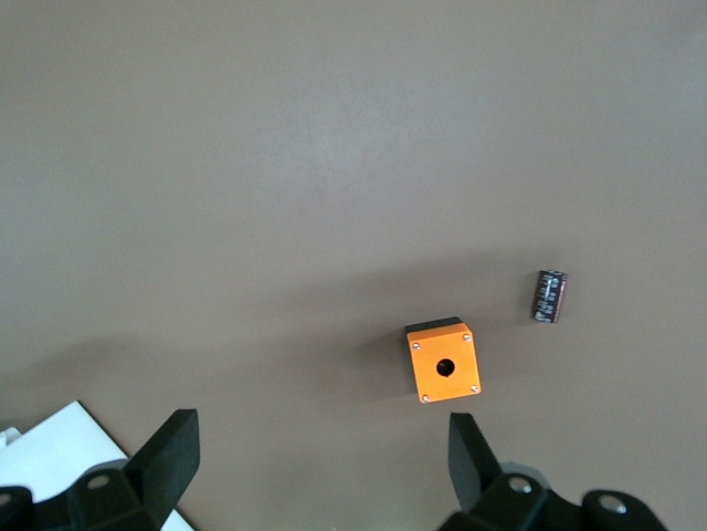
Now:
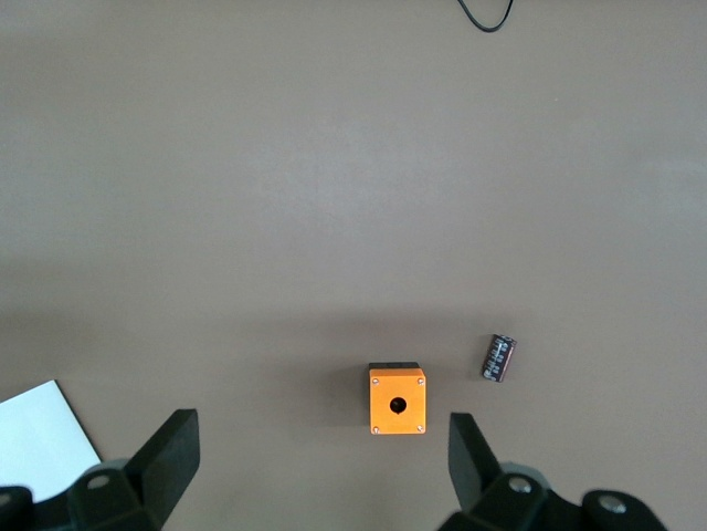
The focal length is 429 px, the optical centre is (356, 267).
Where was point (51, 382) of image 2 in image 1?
[74, 403]
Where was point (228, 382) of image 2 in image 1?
[256, 372]
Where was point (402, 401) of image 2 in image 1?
[449, 362]
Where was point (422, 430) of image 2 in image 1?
[477, 390]
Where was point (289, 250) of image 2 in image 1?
[295, 218]
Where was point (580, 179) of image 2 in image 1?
[617, 71]
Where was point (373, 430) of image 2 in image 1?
[423, 399]
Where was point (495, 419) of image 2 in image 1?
[555, 364]
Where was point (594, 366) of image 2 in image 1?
[662, 287]
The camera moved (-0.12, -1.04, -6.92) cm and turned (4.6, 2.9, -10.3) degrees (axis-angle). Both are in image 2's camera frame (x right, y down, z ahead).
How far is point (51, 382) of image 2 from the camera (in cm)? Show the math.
Match in image 1: (74, 403)
Lens distortion: small
Corrected for the turn = (74, 403) rotated by (-4.6, -2.9, 10.3) degrees = (10, 389)
Parallax in x = 10 - 51 = -41 px
Pixels from centre = 10 - 356 = -346 px
Depth = (focal length * move right - pixels from centre * move ahead) / parallax = (429 * (-0.12) - (-346) * (-6.92)) / (-41) = (-51.48 - 2394.32) / (-41) = -2445.8 / (-41) = 59.7 cm
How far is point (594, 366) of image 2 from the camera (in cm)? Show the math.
Match in image 1: (662, 287)
Lens distortion: small
Corrected for the turn = (662, 287) rotated by (-4.6, -2.9, 10.3) degrees = (623, 372)
Parallax in x = 623 - 594 = 29 px
Pixels from centre = 623 - 356 = 267 px
Depth = (focal length * move right - pixels from centre * move ahead) / parallax = (429 * (-0.12) - 267 * (-6.92)) / 29 = (-51.48 - (-1847.64)) / 29 = 1796.16 / 29 = 61.9 cm
